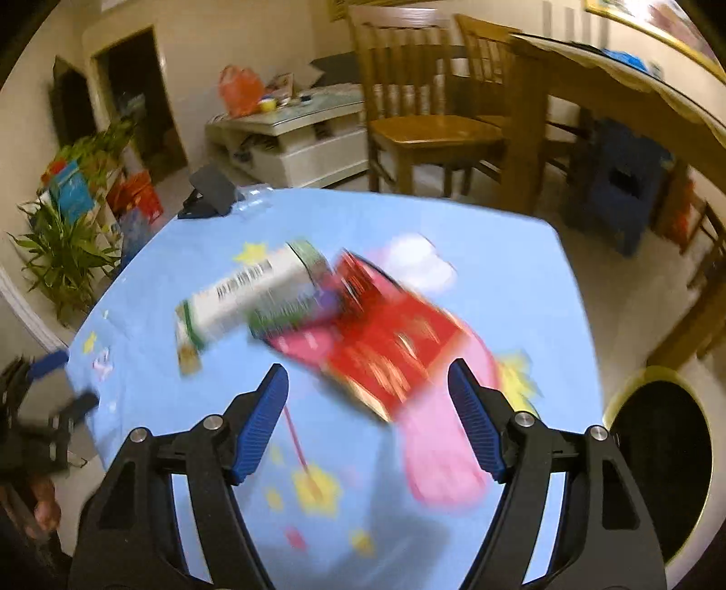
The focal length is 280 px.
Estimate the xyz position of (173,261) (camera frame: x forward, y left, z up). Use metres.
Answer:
(0.321, 0.270, 0.044)

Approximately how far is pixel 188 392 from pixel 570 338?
32.2cm

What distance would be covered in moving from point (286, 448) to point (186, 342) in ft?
0.486

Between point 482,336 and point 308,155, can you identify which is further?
point 308,155

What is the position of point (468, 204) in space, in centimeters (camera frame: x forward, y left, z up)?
(119.3, -47.5, 41.1)

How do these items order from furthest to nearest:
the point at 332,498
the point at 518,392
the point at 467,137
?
the point at 467,137, the point at 518,392, the point at 332,498

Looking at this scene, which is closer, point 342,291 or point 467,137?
point 342,291

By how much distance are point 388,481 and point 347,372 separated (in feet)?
0.236

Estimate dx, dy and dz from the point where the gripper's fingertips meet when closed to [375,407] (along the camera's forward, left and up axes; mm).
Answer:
(25, -4, -31)

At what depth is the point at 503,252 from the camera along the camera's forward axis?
26.4 centimetres

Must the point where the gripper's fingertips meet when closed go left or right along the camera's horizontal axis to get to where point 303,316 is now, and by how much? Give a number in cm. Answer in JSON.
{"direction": "left", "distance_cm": 4.8}

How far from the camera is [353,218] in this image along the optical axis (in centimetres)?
32.3

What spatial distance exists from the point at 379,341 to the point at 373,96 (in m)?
0.998

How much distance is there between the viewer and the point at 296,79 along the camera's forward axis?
258.3cm

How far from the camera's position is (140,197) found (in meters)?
1.405

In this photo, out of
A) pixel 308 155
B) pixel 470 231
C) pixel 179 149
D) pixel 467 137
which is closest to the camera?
pixel 470 231

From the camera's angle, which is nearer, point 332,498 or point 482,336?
point 332,498

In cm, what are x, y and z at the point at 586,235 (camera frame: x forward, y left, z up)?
(101.5, -105.6, 27.4)

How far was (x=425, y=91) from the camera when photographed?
35.75 inches

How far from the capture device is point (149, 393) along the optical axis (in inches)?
7.24

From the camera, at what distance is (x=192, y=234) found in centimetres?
36.5

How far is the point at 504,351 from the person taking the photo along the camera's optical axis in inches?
7.49

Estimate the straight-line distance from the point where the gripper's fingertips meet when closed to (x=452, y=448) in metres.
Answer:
0.080

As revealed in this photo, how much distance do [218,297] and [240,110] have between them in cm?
185.8

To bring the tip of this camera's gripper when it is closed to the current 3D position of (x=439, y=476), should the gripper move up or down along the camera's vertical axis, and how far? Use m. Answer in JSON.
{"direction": "down", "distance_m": 0.072}

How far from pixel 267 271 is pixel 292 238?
0.088m

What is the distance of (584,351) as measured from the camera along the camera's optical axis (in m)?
0.177
